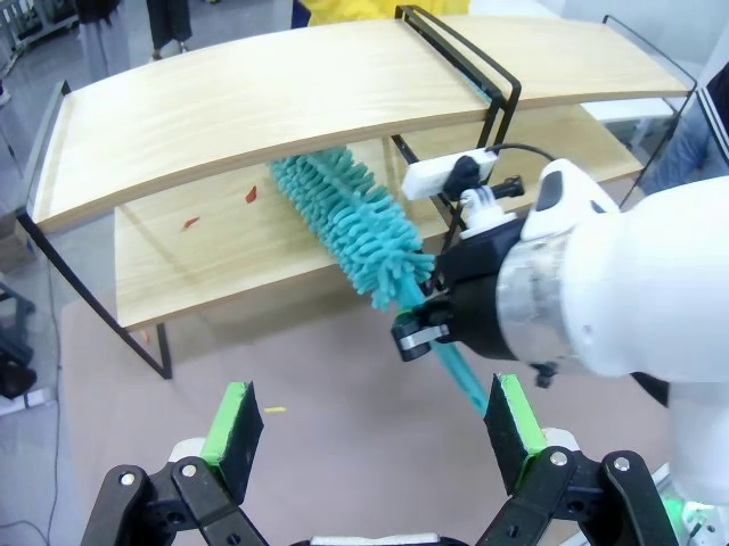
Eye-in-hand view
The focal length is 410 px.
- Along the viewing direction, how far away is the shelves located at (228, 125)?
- That's 300 millimeters.
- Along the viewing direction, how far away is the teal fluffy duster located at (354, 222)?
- That's 401 millimeters.
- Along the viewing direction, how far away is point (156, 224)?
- That's 466 millimeters.
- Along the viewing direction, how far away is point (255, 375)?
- That's 541 millimeters.
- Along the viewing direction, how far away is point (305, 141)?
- That's 297 millimeters.
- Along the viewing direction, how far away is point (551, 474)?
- That's 83 millimeters.
